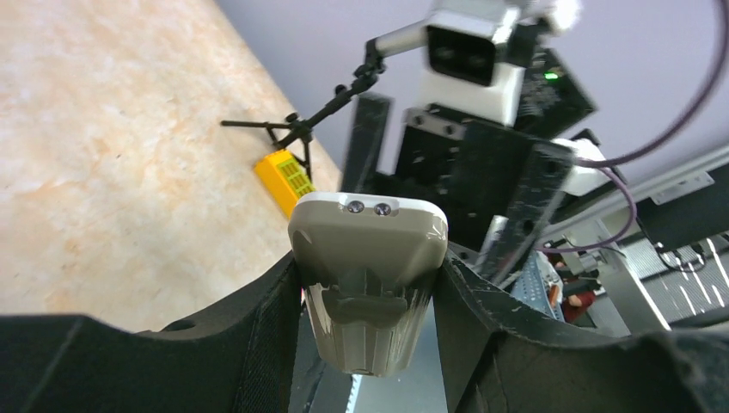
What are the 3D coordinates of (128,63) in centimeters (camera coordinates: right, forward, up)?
(-28.8, 43.7, 17.0)

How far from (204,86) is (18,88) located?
239 mm

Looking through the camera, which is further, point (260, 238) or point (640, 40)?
point (640, 40)

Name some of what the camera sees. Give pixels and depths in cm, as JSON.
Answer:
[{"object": "remote control", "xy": [370, 232], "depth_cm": 11.1}]

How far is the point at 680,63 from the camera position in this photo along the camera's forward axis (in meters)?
0.66

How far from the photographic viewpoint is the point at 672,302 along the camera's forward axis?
4211mm

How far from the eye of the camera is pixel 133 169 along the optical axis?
0.37m

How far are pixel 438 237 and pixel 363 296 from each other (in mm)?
38

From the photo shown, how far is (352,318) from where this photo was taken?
143 mm

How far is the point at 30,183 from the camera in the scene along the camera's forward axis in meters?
0.29

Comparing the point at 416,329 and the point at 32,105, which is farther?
the point at 32,105

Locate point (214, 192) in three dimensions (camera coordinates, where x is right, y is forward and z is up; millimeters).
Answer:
(-191, 453, 17)

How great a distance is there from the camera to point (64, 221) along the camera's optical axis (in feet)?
0.98

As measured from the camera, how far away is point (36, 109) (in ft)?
1.06

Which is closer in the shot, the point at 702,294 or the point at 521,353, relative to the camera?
the point at 521,353

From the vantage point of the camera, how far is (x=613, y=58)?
677mm

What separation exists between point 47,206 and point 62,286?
6.8 centimetres

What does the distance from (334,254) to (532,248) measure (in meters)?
0.13
